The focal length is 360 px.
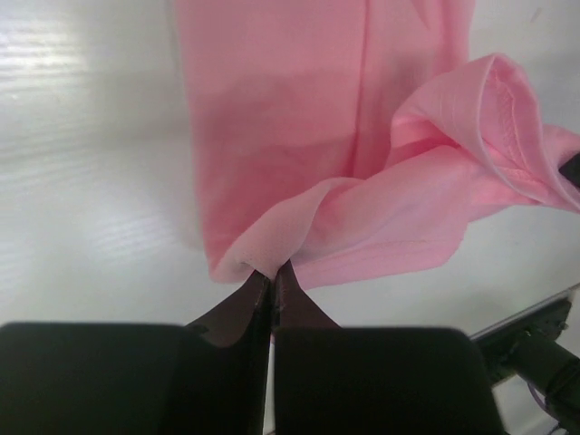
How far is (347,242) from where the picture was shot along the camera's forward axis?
16.6 cm

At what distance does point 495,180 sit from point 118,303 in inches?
9.00

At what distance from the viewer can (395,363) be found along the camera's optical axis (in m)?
0.032

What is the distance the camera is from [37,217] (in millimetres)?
182

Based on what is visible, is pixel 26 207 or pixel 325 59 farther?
pixel 325 59

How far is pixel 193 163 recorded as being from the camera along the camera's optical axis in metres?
0.205

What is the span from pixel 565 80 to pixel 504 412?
1.722 feet

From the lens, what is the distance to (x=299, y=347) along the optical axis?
0.108ft

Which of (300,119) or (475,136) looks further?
(300,119)

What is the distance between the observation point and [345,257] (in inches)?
7.06

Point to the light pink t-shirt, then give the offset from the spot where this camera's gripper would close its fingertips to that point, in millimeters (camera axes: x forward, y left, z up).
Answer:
(299,118), offset (69, -12, 80)

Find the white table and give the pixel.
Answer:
(82, 181)

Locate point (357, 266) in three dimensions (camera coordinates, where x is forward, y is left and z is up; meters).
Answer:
(0.187, -0.035, -0.024)

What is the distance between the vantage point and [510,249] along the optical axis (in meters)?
0.387

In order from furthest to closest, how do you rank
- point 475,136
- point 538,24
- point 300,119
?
1. point 538,24
2. point 300,119
3. point 475,136

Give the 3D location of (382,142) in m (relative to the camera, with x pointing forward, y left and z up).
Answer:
(0.249, -0.065, 0.055)

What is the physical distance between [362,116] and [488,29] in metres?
0.118

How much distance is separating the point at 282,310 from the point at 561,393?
475 millimetres

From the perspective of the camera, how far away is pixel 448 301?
0.376 m
